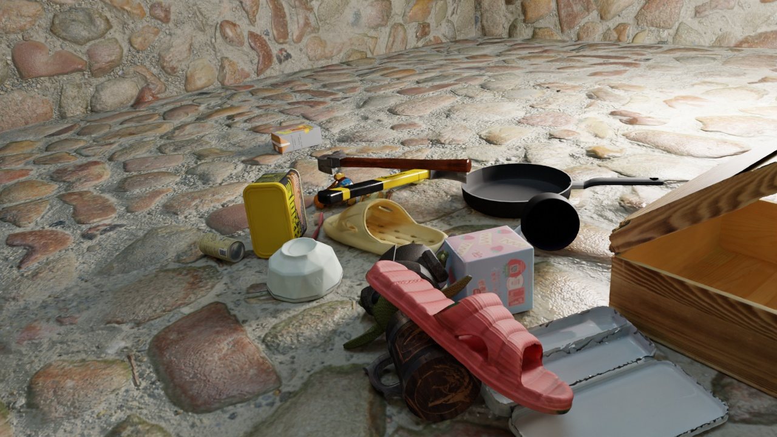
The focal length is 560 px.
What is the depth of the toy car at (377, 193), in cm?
109.2
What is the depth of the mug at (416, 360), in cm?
60.1
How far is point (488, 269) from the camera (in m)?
0.696
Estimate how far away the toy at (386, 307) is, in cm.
71.6
